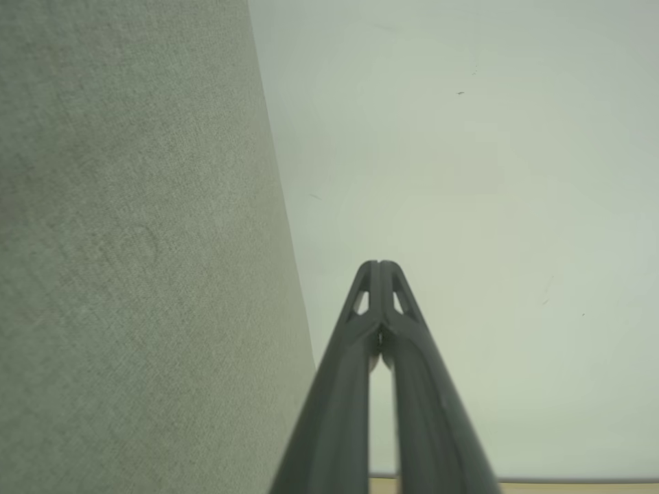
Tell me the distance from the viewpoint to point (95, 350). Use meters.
about 0.155 meters
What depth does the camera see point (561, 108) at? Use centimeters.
about 47.2 centimeters
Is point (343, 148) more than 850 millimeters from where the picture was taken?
nope
